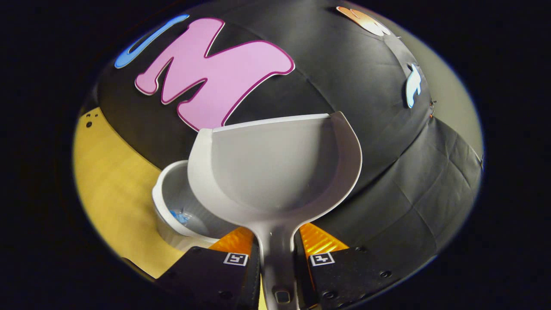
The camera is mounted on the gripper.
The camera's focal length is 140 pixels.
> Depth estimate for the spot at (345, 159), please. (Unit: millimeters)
approx. 152 millimeters
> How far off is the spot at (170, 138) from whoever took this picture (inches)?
approx. 11.7 inches
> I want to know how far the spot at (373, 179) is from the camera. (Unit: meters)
approx. 0.465 meters
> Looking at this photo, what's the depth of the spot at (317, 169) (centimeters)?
approx. 16.0 centimeters
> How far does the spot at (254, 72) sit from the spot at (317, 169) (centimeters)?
approx. 25.1 centimeters
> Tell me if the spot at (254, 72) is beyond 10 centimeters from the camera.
yes
